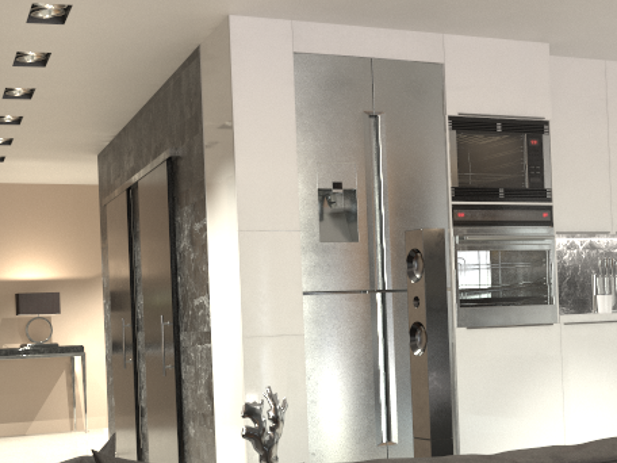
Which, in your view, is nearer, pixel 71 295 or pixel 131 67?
pixel 131 67

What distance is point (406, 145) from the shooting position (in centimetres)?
616

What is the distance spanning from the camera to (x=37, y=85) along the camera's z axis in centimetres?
728

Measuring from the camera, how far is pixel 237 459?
579cm

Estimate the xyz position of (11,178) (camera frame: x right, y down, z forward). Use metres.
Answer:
(-2.85, -0.51, 11.54)

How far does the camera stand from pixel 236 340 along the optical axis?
5.77m

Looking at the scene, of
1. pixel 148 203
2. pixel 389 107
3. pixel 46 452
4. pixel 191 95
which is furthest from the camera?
pixel 46 452

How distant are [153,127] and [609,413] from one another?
3350 mm

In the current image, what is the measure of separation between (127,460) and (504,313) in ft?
14.2

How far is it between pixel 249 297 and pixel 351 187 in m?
0.79

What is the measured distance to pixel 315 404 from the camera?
19.1 ft

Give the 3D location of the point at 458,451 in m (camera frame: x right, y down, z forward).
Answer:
(0.78, 1.15, 6.18)

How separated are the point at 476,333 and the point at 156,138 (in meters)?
2.56

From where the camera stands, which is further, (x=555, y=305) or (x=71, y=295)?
(x=71, y=295)

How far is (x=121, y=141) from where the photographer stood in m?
9.00

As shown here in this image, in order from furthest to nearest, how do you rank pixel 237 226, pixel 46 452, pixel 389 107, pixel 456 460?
pixel 46 452 → pixel 389 107 → pixel 237 226 → pixel 456 460

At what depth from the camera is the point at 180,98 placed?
687cm

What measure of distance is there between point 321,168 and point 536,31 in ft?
4.66

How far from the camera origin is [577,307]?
731 cm

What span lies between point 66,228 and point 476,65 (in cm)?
670

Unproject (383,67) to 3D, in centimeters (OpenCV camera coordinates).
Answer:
(38, -83, 613)

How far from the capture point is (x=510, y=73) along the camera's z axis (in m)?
6.50

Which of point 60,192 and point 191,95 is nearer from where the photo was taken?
point 191,95
